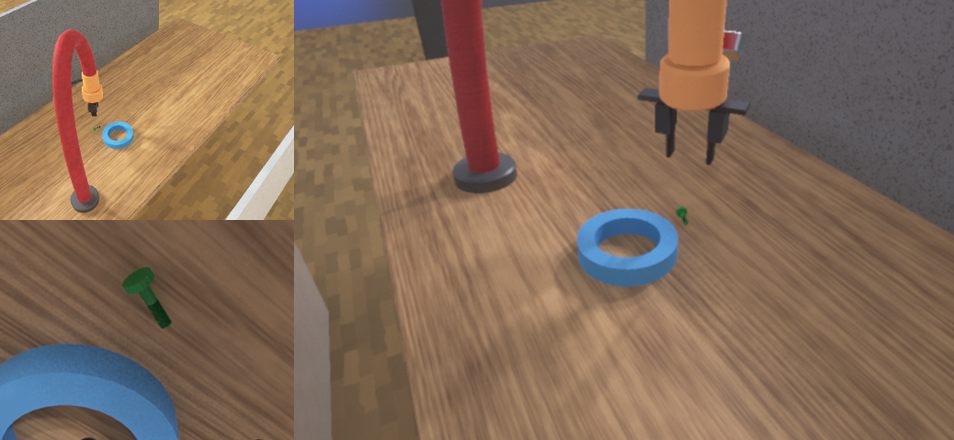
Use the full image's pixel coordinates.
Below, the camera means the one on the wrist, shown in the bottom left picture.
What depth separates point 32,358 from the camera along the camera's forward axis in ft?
0.691

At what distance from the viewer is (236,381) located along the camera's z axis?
0.231 meters

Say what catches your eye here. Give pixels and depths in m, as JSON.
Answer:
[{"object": "bolt", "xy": [149, 297], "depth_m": 0.193}]

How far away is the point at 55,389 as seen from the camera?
0.663ft

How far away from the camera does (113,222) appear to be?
18.6 centimetres

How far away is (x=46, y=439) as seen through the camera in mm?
253

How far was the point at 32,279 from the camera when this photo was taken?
7.85 inches

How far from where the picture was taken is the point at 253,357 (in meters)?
0.223
